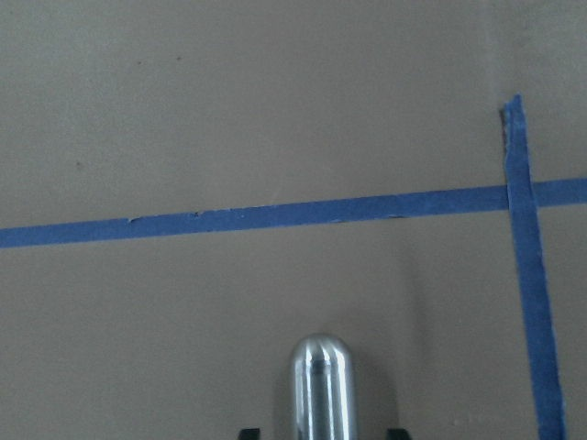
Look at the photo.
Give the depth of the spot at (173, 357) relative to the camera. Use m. 0.185 m
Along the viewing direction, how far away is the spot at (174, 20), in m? 0.213 m
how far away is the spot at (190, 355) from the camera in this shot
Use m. 0.184 m
